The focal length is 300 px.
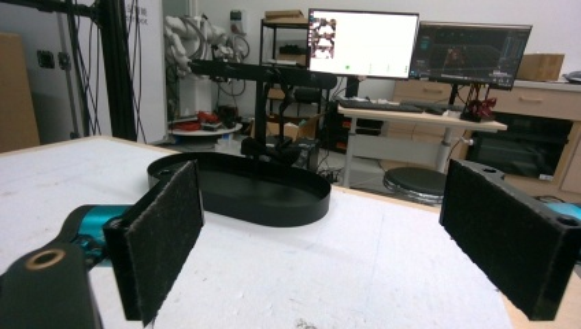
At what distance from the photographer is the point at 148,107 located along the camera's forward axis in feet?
7.809

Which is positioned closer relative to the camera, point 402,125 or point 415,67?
point 415,67

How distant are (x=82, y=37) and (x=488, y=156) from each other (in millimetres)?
2916

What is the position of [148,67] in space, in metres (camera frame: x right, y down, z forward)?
(-1.096, -0.744, 2.294)

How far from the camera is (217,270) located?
0.971 feet

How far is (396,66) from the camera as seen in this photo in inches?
67.83

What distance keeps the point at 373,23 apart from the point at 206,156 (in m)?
1.487

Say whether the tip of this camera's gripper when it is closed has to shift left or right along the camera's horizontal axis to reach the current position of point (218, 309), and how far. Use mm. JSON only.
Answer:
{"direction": "left", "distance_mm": 69}

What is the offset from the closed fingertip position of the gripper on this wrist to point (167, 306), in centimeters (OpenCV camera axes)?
(-11.2, 11.3, 13.6)

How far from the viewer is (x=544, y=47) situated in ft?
7.884

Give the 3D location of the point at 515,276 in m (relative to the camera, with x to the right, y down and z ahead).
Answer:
(0.055, 0.028, 0.073)

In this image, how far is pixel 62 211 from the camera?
1.239 ft

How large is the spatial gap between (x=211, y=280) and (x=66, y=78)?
219.5cm

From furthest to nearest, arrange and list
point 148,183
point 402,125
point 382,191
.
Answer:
1. point 402,125
2. point 382,191
3. point 148,183

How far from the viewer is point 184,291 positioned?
0.874 ft

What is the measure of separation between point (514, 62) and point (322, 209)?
5.574 ft

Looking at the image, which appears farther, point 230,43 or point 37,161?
point 230,43

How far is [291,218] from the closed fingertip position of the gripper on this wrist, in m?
0.277

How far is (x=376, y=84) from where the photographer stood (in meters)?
2.982

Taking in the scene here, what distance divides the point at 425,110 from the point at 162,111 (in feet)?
6.674

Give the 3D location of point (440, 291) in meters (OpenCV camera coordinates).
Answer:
(0.148, 0.125, 0.291)

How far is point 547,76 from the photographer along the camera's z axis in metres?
2.039

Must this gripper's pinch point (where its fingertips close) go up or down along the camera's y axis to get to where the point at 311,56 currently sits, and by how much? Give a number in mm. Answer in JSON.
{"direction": "up", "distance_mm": 638}

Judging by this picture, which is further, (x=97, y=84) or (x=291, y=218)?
(x=97, y=84)

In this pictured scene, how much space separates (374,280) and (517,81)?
2520mm

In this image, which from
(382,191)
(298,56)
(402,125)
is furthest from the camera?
(298,56)

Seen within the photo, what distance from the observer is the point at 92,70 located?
1.764 metres
